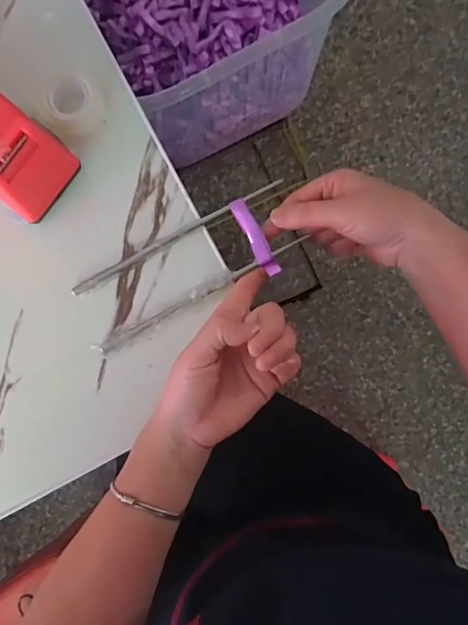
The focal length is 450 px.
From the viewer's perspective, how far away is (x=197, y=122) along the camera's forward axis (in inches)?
26.56

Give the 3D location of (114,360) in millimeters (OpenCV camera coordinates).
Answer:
(-94, 39, 350)

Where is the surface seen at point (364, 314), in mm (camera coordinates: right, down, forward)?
(314, 10, 1090)

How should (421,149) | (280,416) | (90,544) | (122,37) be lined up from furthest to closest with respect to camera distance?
(421,149)
(122,37)
(280,416)
(90,544)

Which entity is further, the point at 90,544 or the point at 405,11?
the point at 405,11

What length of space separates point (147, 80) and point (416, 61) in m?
0.819

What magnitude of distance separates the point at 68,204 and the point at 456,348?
1.050 ft

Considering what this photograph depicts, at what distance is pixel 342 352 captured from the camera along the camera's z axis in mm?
1071

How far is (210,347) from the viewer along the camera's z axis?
29.5 cm

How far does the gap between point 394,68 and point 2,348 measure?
1.194 m

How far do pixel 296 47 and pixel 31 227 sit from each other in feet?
1.641

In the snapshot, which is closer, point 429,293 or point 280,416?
point 429,293

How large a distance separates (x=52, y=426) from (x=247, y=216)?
0.740 feet

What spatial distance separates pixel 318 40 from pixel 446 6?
748 millimetres

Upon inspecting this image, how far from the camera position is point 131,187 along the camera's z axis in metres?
0.367

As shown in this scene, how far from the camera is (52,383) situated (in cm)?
35.4

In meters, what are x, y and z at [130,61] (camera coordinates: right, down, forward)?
(-0.147, -0.348, 0.675)

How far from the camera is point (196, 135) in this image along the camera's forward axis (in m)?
0.695

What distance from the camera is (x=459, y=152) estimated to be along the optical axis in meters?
1.149

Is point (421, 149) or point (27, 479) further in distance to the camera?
point (421, 149)

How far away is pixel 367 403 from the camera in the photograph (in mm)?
1060

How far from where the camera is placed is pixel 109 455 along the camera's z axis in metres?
0.348

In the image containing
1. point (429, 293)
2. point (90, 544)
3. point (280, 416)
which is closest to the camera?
point (90, 544)
